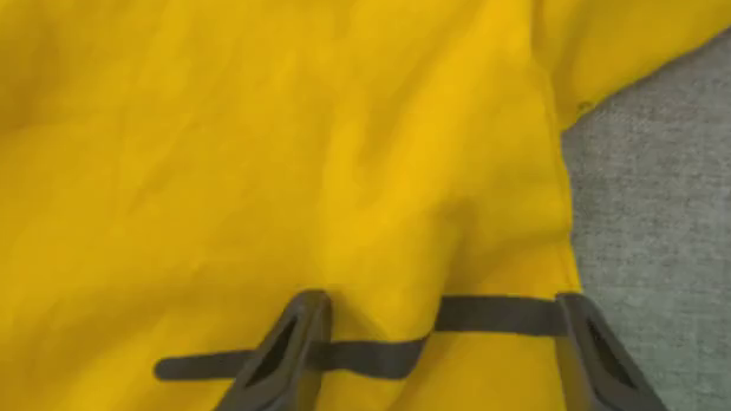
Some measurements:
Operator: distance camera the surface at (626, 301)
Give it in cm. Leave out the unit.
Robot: 10
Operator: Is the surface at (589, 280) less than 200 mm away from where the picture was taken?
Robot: Yes.
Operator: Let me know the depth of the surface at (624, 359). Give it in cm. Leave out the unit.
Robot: 8
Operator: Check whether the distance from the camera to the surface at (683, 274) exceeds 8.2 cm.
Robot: Yes.
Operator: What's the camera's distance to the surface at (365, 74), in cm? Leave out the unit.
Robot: 11
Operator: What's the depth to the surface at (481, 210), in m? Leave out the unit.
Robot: 0.10
